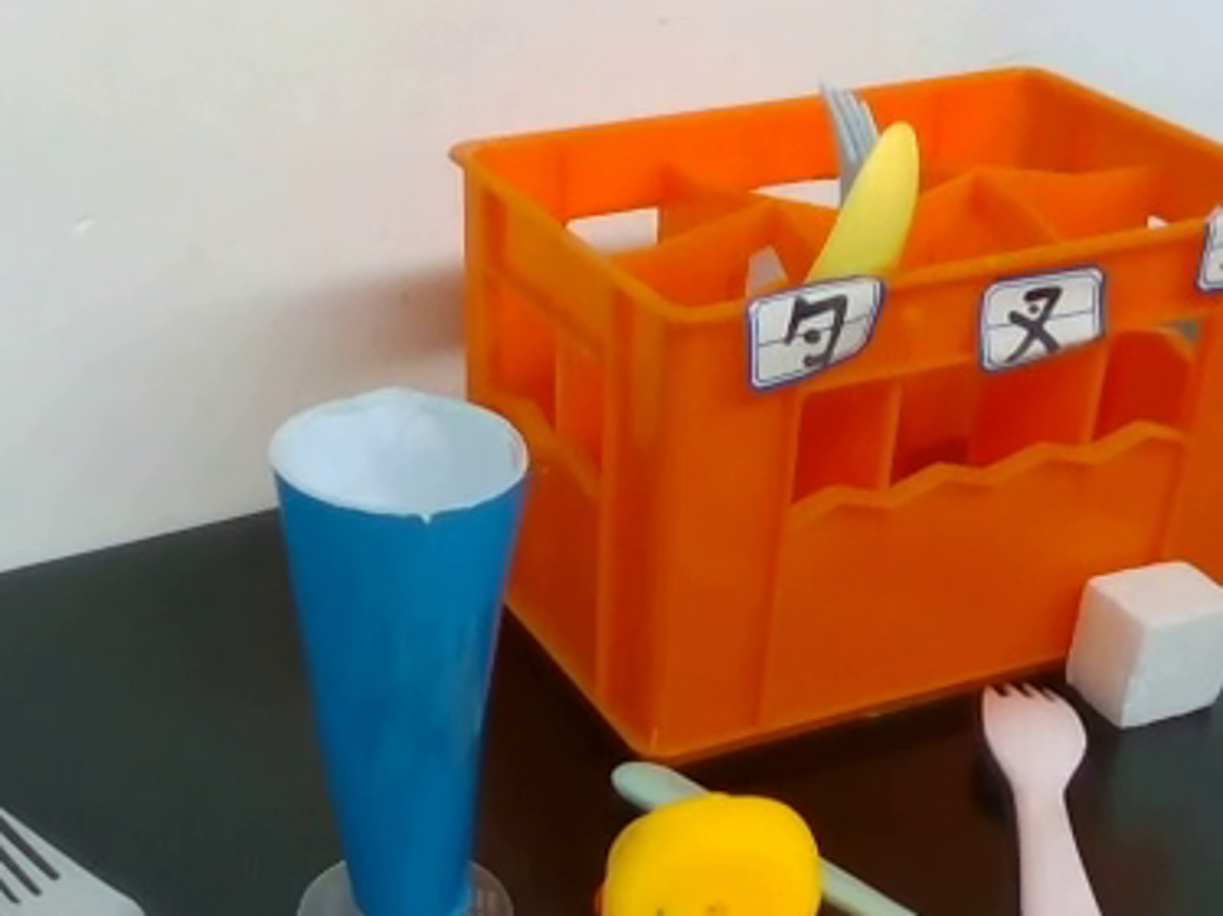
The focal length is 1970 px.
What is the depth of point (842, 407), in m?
0.503
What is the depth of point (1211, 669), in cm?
55.2
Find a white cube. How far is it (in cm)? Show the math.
Pixel: (1155, 636)
Edge pixels: (1135, 723), (1173, 564)
Size in the image = √((1173 − 1135)² + (723 − 564)²) = 163 px
Real size ≈ 4.7 cm
Depth = focal length × real size ÷ size in the image = 1970 × 4.7 ÷ 163 = 56.8 cm
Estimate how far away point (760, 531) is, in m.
0.505
